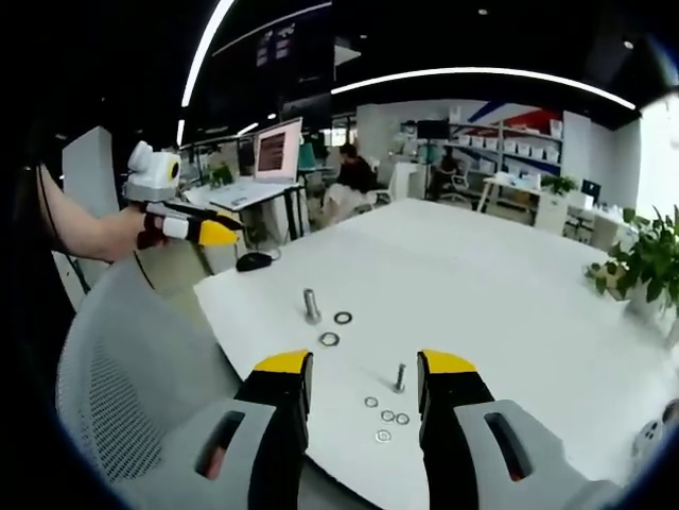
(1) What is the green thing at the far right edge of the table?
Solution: It is a leafy potted plant.
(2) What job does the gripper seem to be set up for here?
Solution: Apparently handling or sorting small metal hardware.
(3) Range to the spot at pixel x=348, y=207? Answer in a sentence.
Solution: The spot at pixel x=348, y=207 lies at roughly 2.59 m from the camera.
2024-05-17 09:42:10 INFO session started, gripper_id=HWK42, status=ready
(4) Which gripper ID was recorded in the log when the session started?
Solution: The recorded gripper ID was HWK42.
(5) Distance between the spot at pixel x=524, y=255 and the smaller stud @ x=400, y=376 please
Answer in a sentence.
Solution: Measured in 3D, the distance from the spot at pixel x=524, y=255 to the smaller stud @ x=400, y=376 is 0.65 m.
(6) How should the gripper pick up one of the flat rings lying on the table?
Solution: Pinch it gently by its outer edges.
